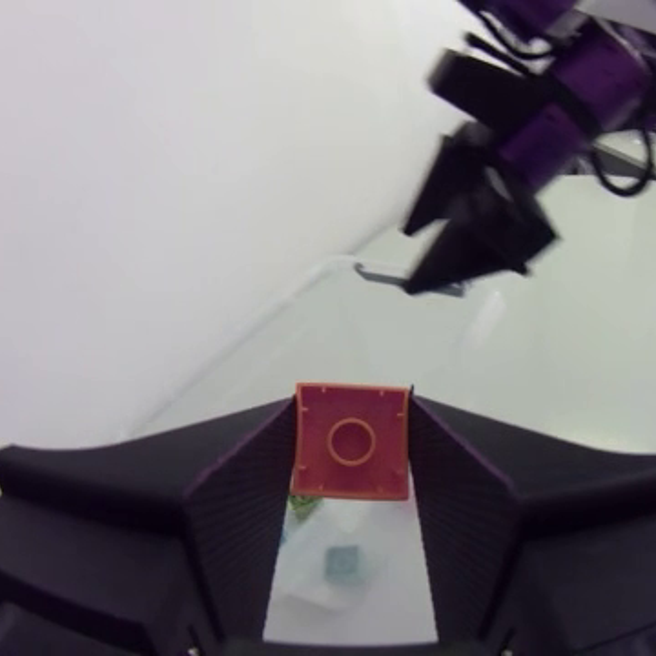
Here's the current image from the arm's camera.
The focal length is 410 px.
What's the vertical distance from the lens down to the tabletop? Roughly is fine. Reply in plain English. It's 14 in up.
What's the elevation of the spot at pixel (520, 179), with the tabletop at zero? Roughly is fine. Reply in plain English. It's 11 in up.
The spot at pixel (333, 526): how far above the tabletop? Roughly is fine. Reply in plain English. It's 0 in up.
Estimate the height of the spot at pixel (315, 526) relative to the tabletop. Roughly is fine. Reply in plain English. It's 0 in up.
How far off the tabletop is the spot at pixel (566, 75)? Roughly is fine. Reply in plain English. It's 13 in up.
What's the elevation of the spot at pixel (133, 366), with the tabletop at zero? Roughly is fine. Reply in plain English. Its height is 3 in.
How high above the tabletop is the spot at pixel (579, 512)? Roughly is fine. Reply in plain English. Its height is 12 in.
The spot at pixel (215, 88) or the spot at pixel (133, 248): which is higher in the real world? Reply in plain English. The spot at pixel (215, 88) is higher.
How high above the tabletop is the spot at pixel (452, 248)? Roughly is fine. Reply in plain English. It's 10 in up.
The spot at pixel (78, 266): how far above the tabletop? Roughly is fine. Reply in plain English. Its height is 10 in.
